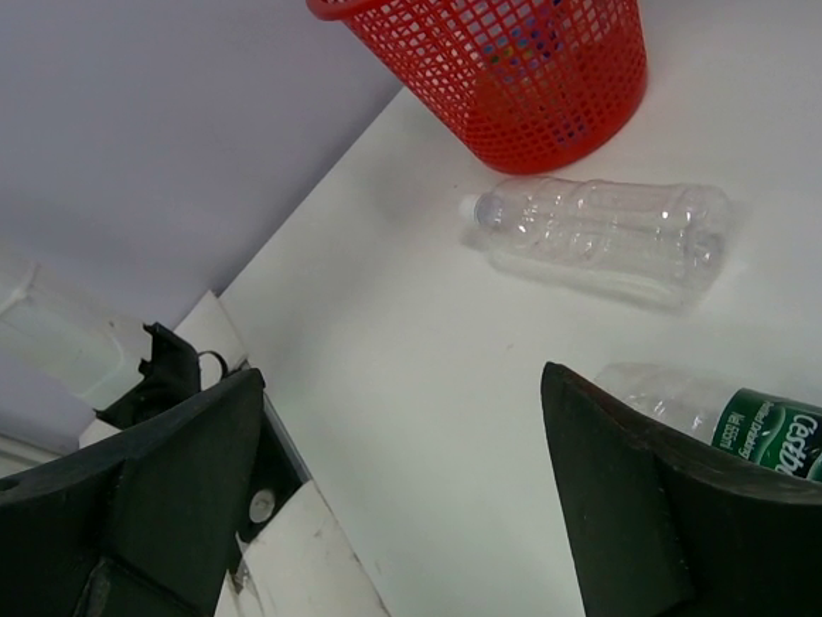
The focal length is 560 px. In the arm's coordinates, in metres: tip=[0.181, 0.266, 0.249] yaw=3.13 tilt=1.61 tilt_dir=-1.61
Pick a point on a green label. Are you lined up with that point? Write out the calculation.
Green label: pixel (801, 440)
Where the gripper would land if it went straight down: (655, 588)
Gap right in the image ≈ 0.089 m
Gap up in the image ≈ 0.027 m
Image right, in the arm's axes = (cos(yaw), sin(yaw)) = (cos(3.13), sin(3.13)) = (-1.000, 0.012)
Image up, in the arm's axes = (-sin(yaw), cos(yaw)) = (-0.012, -1.000)
Move = gap right × image right + gap up × image up = 0.089 × (-1.000, 0.012) + 0.027 × (-0.012, -1.000) = (-0.089, -0.026) m
Goal = tip + move = (0.181, 0.266) + (-0.089, -0.026) = (0.092, 0.240) m
Length of the move = √((-0.089)² + (-0.026)²) = 0.093 m
Lined up (within 0.02 m)? 0.093 ≥ 0.02, so no
